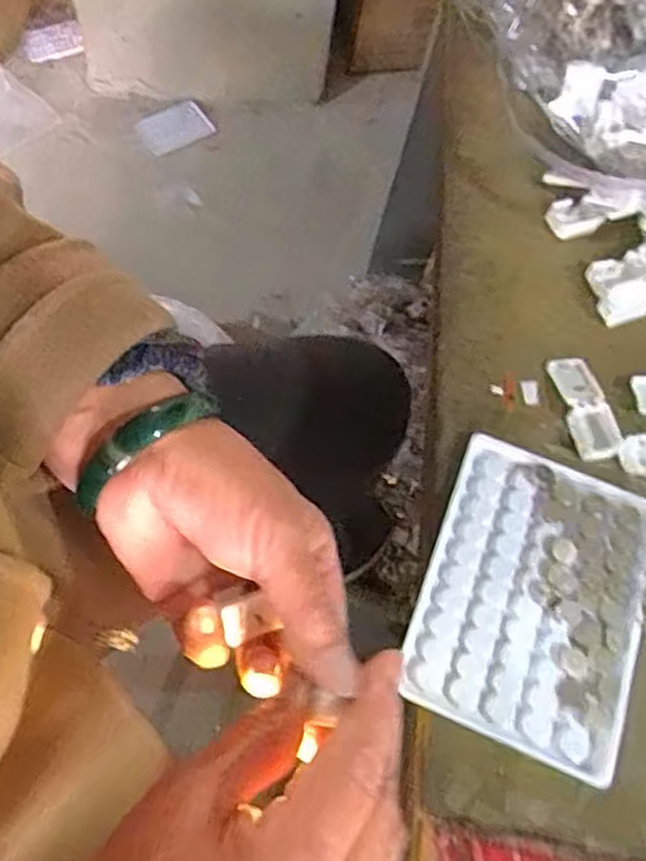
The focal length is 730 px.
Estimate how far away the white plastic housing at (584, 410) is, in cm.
36.3
